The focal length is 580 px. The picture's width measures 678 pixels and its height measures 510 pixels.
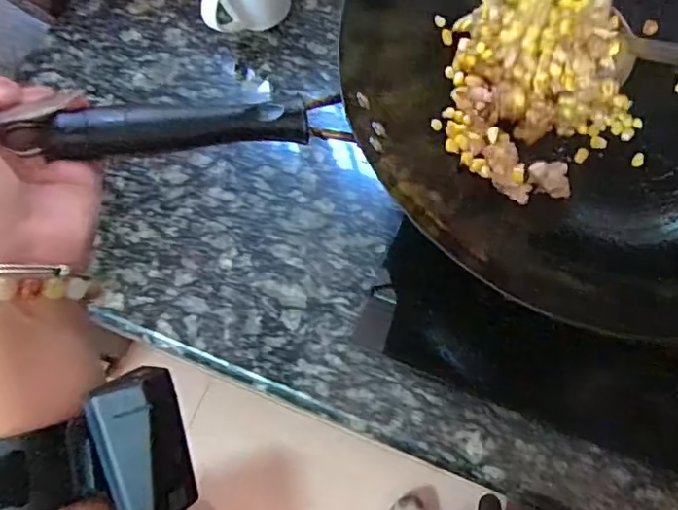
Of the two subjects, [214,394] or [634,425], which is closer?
[634,425]

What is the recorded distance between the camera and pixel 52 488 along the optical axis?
0.286m

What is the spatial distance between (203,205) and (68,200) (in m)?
0.273

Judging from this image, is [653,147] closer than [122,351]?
Yes

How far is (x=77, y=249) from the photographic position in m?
0.310

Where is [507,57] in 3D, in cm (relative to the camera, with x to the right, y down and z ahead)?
(13.9, -16.3, 45.7)

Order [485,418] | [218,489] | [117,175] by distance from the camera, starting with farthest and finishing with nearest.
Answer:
[218,489]
[117,175]
[485,418]

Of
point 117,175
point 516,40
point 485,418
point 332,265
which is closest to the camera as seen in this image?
point 516,40

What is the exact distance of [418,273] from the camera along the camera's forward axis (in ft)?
1.726

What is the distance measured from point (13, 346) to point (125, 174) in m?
0.365

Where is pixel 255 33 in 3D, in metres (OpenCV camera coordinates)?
(-0.093, -0.255, 0.672)

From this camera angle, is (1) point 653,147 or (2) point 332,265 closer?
(1) point 653,147

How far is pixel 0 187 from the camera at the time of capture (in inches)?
11.95

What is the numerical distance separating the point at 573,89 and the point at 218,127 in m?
0.279

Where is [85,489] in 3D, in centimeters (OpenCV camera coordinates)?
(-11.1, 10.4, 28.7)

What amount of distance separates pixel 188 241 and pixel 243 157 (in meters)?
0.104

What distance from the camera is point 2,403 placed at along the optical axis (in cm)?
29.5

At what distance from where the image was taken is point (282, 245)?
580mm

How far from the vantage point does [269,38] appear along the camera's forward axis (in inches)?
26.31

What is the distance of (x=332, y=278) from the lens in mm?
558

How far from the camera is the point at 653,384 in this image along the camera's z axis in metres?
0.478

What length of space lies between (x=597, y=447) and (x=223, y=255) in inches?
15.07

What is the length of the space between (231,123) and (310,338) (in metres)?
0.240
